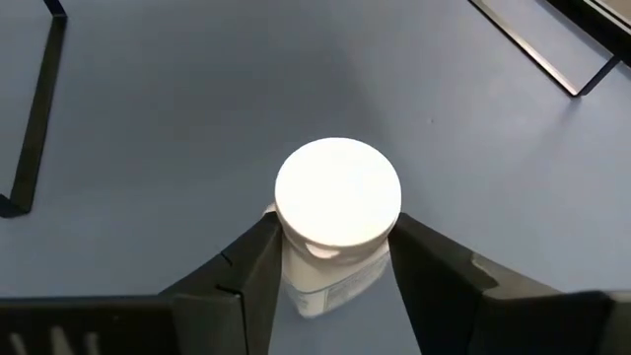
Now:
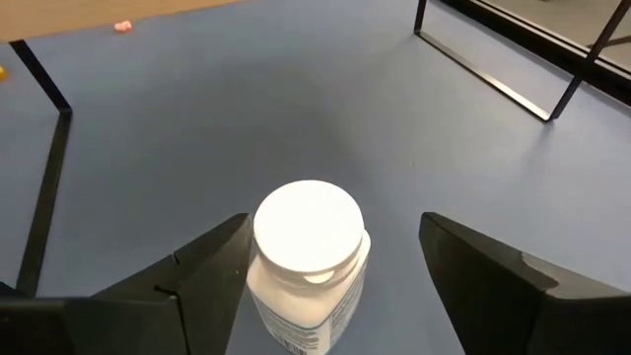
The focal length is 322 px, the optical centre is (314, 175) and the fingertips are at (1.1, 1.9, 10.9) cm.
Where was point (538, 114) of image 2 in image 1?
[567, 88]
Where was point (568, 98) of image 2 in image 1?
[602, 76]
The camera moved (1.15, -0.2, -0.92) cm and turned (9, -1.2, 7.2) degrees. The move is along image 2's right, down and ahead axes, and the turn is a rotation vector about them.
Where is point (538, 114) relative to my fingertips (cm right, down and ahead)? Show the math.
Same point in image 1: (567, 88)
Lens distortion: small
With the camera's turn undone = (567, 88) rotated by (-9, 1.2, -7.2) degrees = (559, 109)
Disparity in x = 559 − 538 = 21 px
Pixels from centre = 559 − 314 = 245 px
Depth = (focal length × move right − pixels from centre × move ahead) ÷ disparity = (322 × 1.15 − 245 × (-0.92)) ÷ 21 = (370.3 − (-225.4)) ÷ 21 = 595.7 ÷ 21 = 28.4 cm
Right of the camera ≈ 20.1 cm
Down from the camera ≈ -5.4 cm
From the fingertips = (right, down, depth) − fingertips = (20.1, -5.4, 28.4) − (1.1, 1.9, 10.9) = (19.0, -7.3, 17.5) cm
Between the fingers? no
